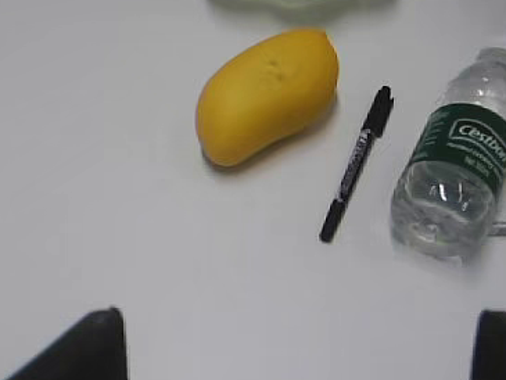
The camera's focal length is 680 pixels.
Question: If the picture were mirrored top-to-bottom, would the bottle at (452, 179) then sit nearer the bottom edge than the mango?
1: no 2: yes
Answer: 1

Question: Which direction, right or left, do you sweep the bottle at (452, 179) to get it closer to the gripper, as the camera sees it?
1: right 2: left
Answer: 2

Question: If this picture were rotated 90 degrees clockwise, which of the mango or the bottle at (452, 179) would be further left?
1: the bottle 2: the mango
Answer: 1

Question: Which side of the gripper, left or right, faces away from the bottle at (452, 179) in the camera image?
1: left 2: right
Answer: 1

